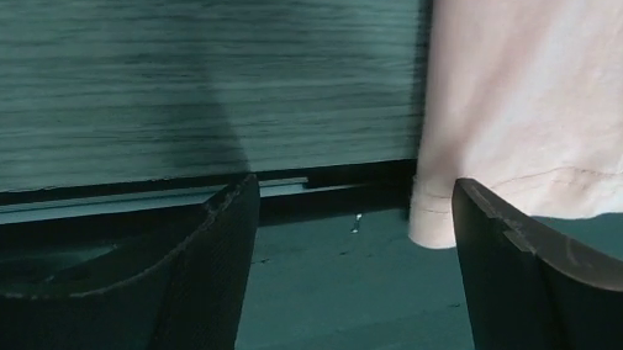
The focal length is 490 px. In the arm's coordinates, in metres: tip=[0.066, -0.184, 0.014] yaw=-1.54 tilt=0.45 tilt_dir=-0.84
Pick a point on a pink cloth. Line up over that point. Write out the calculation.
Pink cloth: pixel (597, 56)
Where the gripper would land: (353, 176)
Error right in the image ≈ 0.083 m
Error up in the image ≈ 0.031 m
Image right, in the arm's axes = (cos(yaw), sin(yaw)) = (cos(-1.54), sin(-1.54)) = (0.031, -1.000)
Image up, in the arm's axes = (-sin(yaw), cos(yaw)) = (1.000, 0.031)
Move = error right · image right + error up · image up = 0.083 · (0.031, -1.000) + 0.031 · (1.000, 0.031) = (0.034, -0.082) m
Goal = tip + move = (0.066, -0.184) + (0.034, -0.082) = (0.100, -0.266) m
Distance to move = √(0.034² + (-0.082)²) = 0.089 m
Lined up before moving (within 0.02 m)? 0.089 ≥ 0.02, so no
